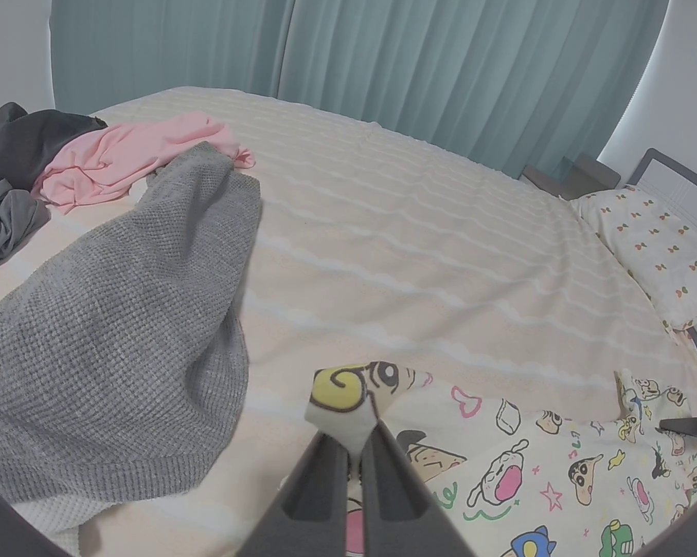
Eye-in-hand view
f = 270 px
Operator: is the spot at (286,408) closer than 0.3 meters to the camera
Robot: yes
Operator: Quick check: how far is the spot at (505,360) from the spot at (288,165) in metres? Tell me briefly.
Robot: 0.421 meters
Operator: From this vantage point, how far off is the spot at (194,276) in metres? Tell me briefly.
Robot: About 0.173 meters.
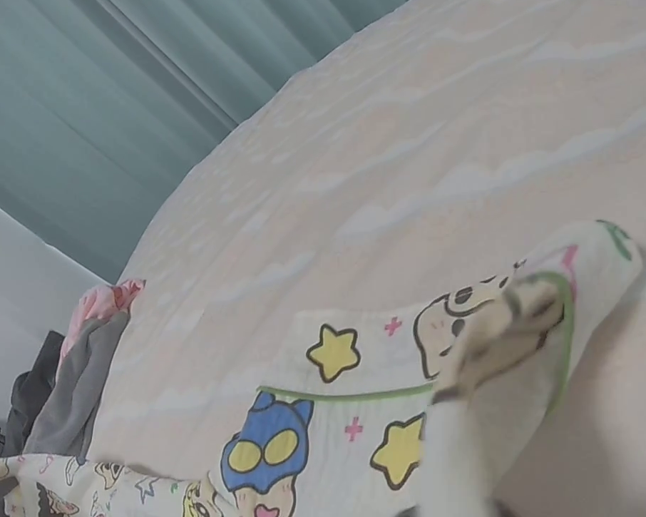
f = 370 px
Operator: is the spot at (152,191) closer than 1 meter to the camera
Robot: no
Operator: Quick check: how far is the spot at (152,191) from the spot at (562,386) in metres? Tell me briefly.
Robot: 1.994 meters
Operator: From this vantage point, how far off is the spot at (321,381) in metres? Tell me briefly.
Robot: About 0.144 meters.
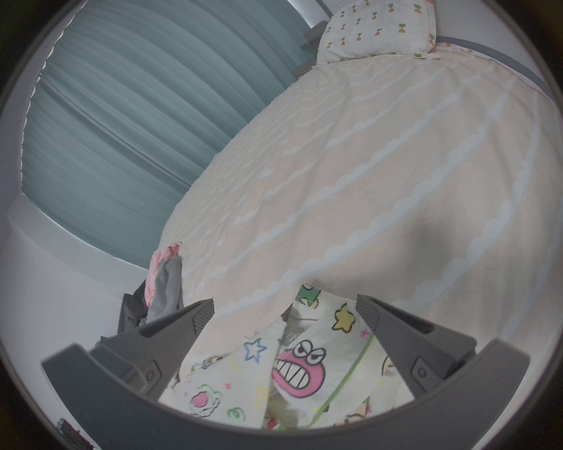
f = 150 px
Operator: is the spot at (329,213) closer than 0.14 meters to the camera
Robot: no
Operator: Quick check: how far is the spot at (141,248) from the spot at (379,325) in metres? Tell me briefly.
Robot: 2.379 meters
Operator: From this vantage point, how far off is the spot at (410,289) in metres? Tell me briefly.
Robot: About 0.094 meters.
